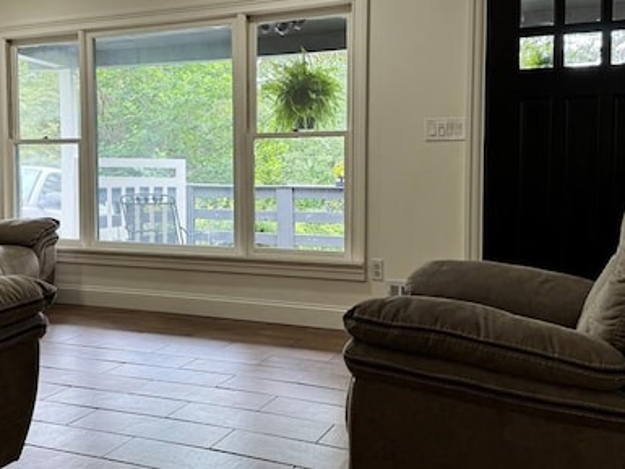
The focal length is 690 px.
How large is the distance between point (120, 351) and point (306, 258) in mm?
1288

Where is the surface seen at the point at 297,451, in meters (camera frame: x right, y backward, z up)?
(-0.06, -2.42, -0.74)

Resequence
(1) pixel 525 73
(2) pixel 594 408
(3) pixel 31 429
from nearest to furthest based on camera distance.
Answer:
(2) pixel 594 408
(3) pixel 31 429
(1) pixel 525 73

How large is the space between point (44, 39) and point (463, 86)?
3109 mm

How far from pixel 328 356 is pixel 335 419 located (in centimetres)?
92

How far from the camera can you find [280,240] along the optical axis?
446 cm

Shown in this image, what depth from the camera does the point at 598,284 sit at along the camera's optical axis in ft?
6.74

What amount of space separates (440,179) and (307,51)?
3.86 ft

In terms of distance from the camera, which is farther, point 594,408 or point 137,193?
point 137,193

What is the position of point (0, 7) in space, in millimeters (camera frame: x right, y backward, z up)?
(-2384, -4957, 1741)

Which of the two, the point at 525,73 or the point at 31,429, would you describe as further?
the point at 525,73

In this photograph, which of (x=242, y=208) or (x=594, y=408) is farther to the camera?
(x=242, y=208)

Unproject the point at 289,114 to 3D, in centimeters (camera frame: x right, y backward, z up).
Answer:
(-15, -438, 77)

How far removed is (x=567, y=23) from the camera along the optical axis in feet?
12.2

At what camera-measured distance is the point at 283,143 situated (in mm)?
4403

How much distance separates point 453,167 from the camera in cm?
398

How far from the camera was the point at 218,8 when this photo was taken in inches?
173

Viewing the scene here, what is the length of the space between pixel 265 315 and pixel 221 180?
37.1 inches

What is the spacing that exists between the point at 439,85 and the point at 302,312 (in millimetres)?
1600

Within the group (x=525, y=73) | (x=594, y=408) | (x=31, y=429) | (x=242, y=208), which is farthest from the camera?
(x=242, y=208)

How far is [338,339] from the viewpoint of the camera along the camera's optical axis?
4.02 metres

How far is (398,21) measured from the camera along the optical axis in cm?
402

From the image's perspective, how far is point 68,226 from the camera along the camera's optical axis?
502cm
